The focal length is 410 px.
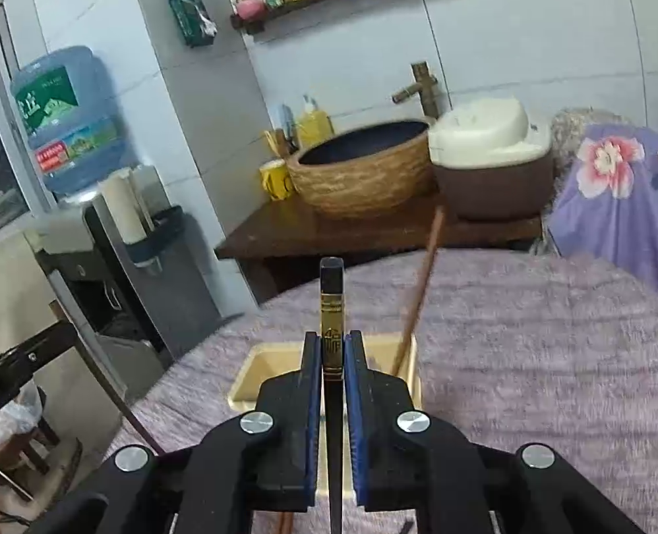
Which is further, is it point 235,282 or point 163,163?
point 235,282

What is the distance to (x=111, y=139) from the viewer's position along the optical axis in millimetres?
960

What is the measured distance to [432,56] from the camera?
3.278 ft

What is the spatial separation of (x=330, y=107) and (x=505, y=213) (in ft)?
2.36

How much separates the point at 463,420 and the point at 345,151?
86.2 centimetres

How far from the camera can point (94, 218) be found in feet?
2.87

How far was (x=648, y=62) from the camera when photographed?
744mm

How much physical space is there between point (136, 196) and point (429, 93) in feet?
2.62

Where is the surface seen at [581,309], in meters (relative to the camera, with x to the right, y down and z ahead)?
(0.324, 0.060, 0.447)

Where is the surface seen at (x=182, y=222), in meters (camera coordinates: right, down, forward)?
(-0.399, -0.118, 1.049)

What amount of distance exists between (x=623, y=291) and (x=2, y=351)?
4.625 feet

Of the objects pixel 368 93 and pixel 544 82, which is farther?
pixel 368 93

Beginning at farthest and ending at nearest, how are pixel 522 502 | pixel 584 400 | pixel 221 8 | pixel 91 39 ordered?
pixel 221 8
pixel 91 39
pixel 584 400
pixel 522 502

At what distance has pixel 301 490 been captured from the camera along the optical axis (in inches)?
2.47

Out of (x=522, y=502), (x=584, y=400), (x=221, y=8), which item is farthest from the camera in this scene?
(x=221, y=8)

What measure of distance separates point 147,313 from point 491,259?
0.88 meters

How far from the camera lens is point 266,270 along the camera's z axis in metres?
1.04

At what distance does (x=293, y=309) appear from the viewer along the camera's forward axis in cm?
67.8

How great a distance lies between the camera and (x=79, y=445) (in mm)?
699

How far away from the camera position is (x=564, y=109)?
0.90 metres

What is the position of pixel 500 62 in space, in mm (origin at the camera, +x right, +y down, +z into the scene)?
(471, -553, 938)

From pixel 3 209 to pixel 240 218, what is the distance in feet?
2.60

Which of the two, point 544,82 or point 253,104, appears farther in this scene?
point 253,104
